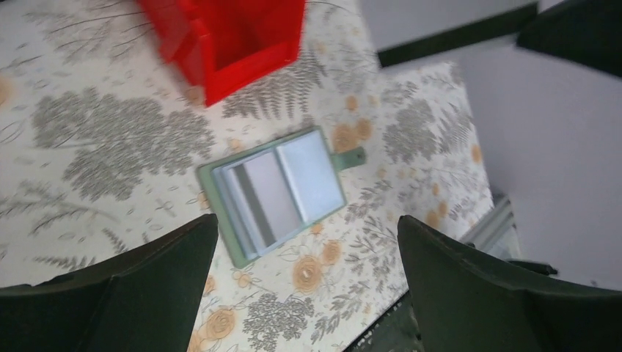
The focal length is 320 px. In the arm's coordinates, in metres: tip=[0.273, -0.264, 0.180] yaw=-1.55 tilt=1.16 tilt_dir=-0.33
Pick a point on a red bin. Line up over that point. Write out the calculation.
Red bin: at (229, 39)
Spot straight below the gripper: (191, 224)
Offset right in the image ≈ 0.025 m
Offset up in the image ≈ 0.187 m
Image right, in the arm's axes = (cos(yaw), sin(yaw)) = (cos(-1.55), sin(-1.55)) = (0.021, -1.000)
Image up, in the arm's axes = (-sin(yaw), cos(yaw)) = (1.000, 0.021)
Move = offset right * image right + offset up * image up = 0.025 * (0.021, -1.000) + 0.187 * (1.000, 0.021) = (0.188, -0.021) m
Goal = tip + move = (0.273, -0.264) + (0.188, -0.021) = (0.461, -0.285) m
Distance to move = sqrt(0.188^2 + (-0.021)^2) = 0.189 m
Lined up before moving (within 0.02 m)? 0.189 >= 0.02, so no
